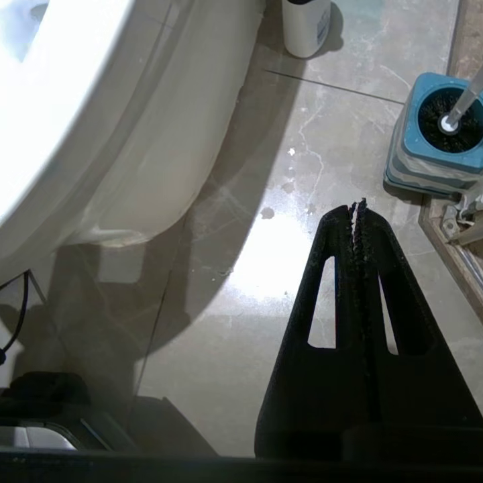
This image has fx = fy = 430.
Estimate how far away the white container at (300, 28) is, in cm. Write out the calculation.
Real size ≈ 6.8 cm
Endpoints: (283, 28), (329, 28)
Size in the image = 329 − 283 = 46 px
Distance = focal length × real size ÷ size in the image = 430 × 6.8 ÷ 46 = 63.6 cm
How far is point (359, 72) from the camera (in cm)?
66.5
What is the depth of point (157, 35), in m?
0.287
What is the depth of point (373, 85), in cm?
66.4
